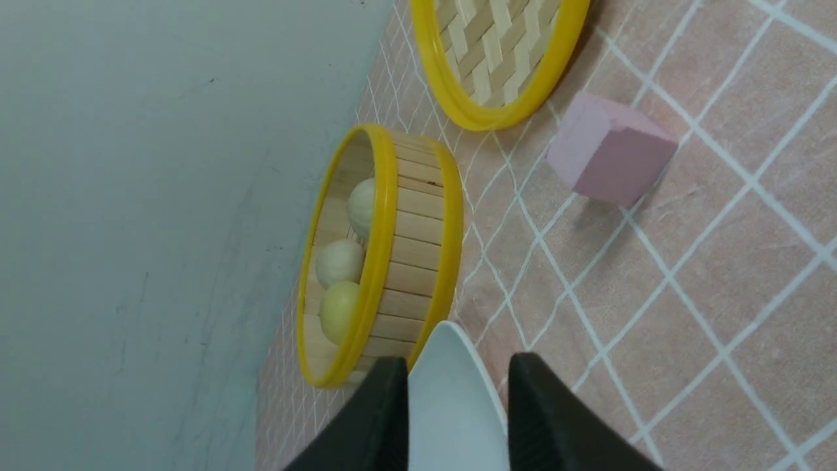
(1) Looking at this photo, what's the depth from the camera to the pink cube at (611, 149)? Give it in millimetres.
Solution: 245 millimetres
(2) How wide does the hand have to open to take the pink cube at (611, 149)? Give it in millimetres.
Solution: 47 millimetres
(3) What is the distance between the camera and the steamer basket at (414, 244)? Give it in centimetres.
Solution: 41.3 centimetres
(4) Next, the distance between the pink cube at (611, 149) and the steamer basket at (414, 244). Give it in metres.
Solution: 0.193 metres
